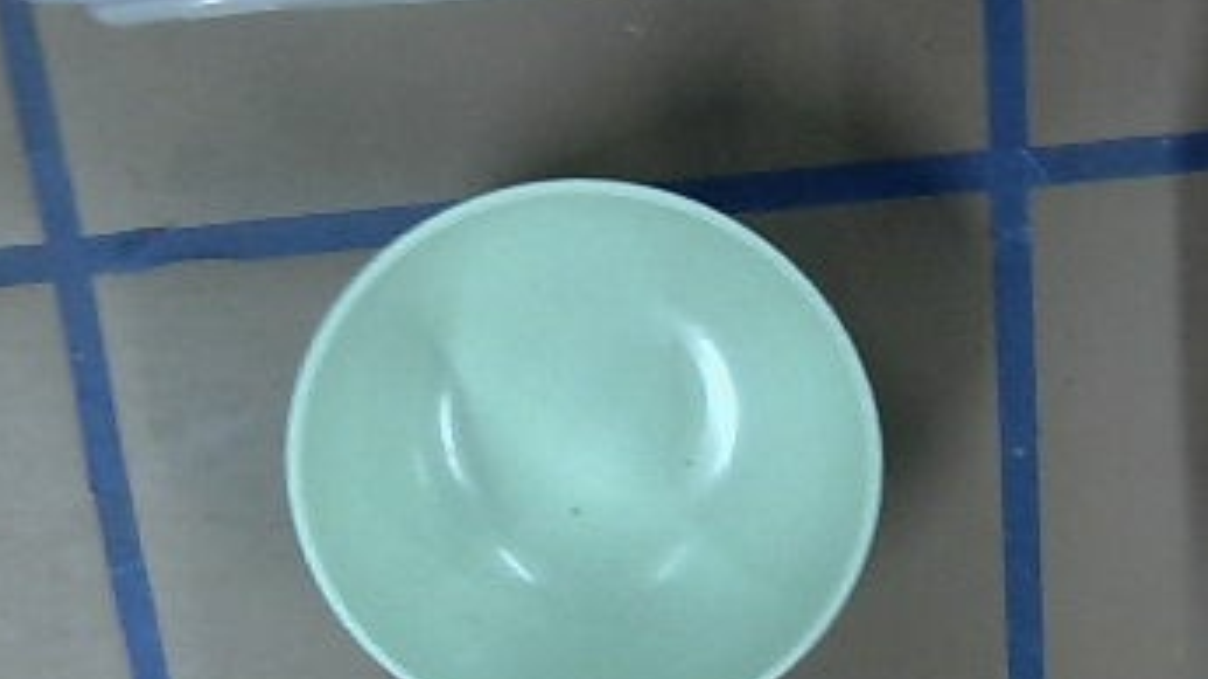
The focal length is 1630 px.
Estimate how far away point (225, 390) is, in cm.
42.3
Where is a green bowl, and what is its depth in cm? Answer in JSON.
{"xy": [589, 425], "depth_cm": 41.8}
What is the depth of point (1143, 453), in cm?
42.3
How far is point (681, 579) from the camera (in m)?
0.418
